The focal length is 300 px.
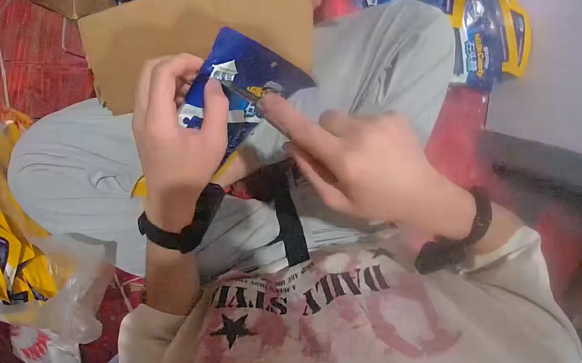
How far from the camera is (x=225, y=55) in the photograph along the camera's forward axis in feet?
0.826

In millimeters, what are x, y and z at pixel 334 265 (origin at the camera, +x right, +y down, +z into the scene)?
(52, 101, 343)

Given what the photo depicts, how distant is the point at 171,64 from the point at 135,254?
10.52 inches

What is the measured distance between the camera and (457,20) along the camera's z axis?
1.519 feet

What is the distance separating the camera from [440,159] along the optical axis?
2.349 feet

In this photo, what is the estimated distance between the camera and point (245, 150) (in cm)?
46.7

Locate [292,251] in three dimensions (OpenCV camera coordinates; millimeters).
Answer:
(3, 103, 426)

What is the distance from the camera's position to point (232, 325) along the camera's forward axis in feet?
0.906

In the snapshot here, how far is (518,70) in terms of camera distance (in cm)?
50.5

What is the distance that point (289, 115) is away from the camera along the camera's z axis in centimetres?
23.6

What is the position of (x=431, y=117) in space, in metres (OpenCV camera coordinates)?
(0.213, -0.092, 0.401)

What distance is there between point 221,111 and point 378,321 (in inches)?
9.69

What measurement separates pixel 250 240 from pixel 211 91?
27.3 centimetres

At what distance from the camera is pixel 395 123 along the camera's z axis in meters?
0.221

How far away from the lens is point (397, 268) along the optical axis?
1.063 ft
